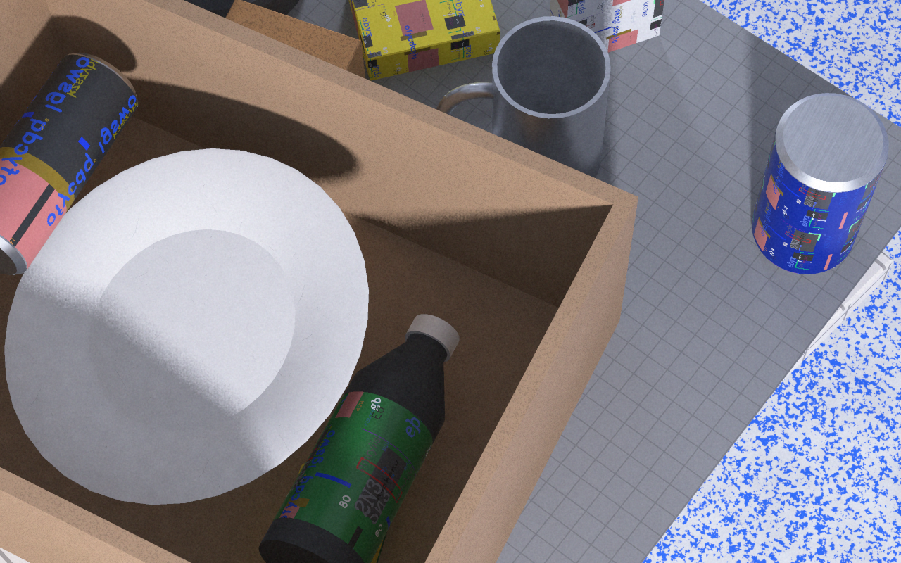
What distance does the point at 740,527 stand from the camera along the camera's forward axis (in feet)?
6.934

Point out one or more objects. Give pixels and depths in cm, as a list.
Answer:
- mug [547,84]: 125.0 cm
- bottle [367,454]: 108.3 cm

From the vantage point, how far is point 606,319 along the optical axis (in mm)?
1157

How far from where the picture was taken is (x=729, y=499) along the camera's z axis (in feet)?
6.978

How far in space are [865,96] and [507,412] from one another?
1.432 meters

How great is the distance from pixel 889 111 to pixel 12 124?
137.0 centimetres

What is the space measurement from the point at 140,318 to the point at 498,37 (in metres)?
0.321

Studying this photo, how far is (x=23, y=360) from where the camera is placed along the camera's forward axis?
112.1 centimetres

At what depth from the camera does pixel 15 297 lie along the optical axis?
113.7 cm

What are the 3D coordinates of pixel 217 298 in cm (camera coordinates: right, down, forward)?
(-13.5, 1.0, 112.1)

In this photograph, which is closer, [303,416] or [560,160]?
[303,416]

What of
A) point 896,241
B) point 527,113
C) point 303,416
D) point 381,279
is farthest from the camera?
point 896,241

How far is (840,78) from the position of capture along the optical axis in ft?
7.697

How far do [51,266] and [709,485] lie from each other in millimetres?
1143

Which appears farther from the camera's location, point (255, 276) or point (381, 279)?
point (381, 279)

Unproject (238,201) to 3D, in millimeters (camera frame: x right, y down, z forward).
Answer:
(-124, -47, 1136)

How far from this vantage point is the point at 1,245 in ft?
3.622

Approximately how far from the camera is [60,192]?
3.701ft
